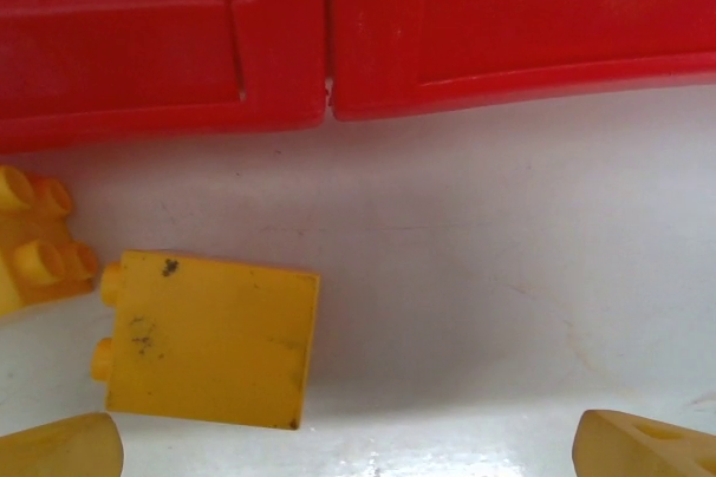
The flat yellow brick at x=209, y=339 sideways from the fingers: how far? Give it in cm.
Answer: 2.7 cm to the left to line up with the flat yellow brick at x=209, y=339.
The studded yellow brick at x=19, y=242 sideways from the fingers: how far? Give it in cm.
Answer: 6.5 cm to the left to line up with the studded yellow brick at x=19, y=242.
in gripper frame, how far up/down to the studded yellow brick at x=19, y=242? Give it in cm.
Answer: The up/down offset of the studded yellow brick at x=19, y=242 from the tool axis, in the end effector's frame, is 3.6 cm up.
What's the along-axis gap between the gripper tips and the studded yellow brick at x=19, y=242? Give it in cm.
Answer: 1.5 cm or so.
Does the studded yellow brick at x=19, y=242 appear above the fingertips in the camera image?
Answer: Yes.
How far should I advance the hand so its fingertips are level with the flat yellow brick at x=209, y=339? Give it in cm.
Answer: The flat yellow brick at x=209, y=339: 0.7 cm.
